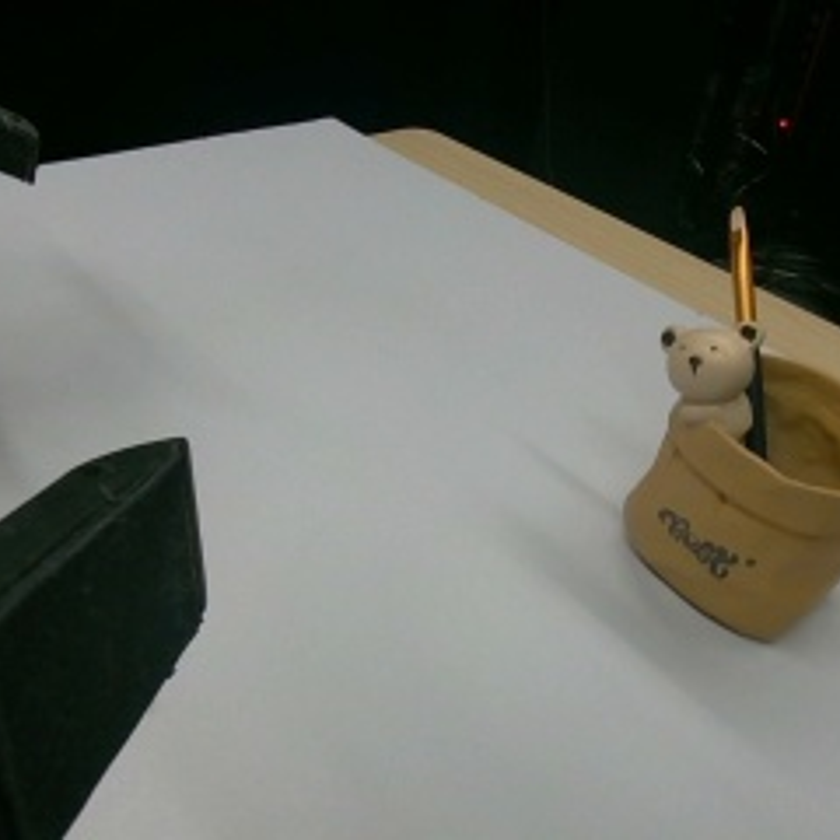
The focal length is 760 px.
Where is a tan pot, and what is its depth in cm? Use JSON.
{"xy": [747, 530], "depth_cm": 24.7}
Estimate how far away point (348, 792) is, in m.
0.22
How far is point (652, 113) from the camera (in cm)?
170.0
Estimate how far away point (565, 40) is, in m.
1.50
